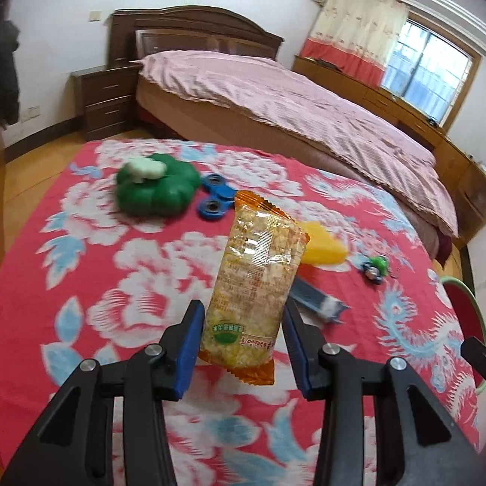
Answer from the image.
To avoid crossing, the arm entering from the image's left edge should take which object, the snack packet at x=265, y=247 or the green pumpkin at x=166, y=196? The green pumpkin
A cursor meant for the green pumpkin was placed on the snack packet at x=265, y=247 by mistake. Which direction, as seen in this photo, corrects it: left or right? Left
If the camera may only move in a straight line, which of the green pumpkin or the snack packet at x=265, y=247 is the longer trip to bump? The green pumpkin
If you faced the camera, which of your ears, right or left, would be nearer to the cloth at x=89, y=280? Right
